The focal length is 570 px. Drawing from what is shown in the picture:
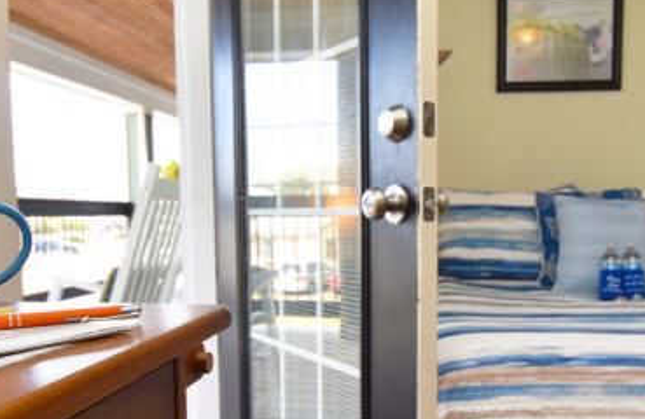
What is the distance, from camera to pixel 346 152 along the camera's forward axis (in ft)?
3.95

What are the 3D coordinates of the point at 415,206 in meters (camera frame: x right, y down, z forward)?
(0.16, 0.00, 0.95)

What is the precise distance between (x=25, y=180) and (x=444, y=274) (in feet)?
15.0

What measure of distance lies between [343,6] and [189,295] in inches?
36.4

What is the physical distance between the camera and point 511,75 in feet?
8.46

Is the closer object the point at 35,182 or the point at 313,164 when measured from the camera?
the point at 313,164

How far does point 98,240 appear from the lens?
21.4 feet

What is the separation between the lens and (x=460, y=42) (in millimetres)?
2631

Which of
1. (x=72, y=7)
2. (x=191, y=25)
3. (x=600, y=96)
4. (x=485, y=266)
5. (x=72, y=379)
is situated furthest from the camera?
(x=72, y=7)

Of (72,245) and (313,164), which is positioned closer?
(313,164)

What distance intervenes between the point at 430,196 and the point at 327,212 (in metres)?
0.35

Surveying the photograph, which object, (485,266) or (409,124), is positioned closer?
(409,124)

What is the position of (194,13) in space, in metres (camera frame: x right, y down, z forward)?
(-0.33, -0.54, 1.66)

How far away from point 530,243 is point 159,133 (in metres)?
5.74

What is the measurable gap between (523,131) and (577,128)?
9.9 inches

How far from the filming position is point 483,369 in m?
1.09

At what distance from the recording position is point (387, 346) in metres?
1.05

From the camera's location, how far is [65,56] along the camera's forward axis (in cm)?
509

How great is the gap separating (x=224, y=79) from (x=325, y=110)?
0.39m

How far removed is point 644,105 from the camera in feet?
8.07

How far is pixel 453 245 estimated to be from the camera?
6.80 feet

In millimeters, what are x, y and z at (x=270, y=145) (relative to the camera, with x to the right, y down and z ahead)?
(-113, -154, 1441)

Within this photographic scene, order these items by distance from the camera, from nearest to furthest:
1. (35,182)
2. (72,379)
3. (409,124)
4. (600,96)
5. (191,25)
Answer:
1. (72,379)
2. (409,124)
3. (191,25)
4. (600,96)
5. (35,182)
